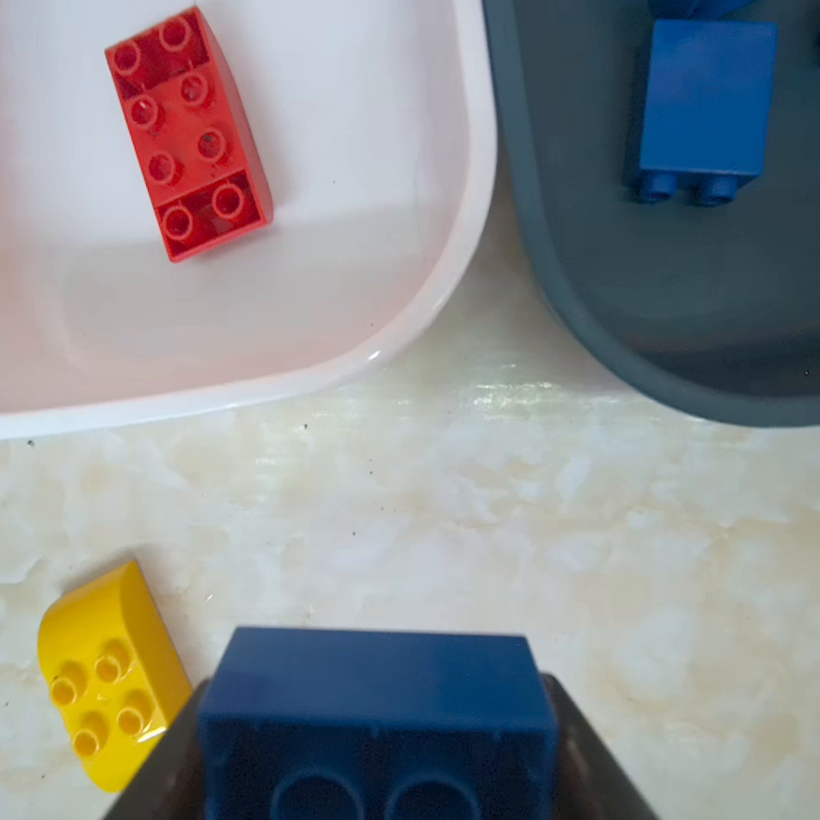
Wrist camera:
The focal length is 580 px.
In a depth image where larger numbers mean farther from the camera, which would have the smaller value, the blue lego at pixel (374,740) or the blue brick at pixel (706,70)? the blue lego
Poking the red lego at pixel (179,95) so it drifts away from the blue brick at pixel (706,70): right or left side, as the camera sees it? right
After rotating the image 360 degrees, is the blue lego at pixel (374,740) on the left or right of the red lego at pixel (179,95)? right
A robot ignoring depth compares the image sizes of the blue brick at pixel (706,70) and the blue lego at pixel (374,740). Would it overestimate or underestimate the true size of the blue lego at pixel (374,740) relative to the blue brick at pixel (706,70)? overestimate
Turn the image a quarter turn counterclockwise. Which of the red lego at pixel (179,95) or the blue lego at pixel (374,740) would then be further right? the blue lego
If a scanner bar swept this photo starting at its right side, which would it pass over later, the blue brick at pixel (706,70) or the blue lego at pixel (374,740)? the blue lego
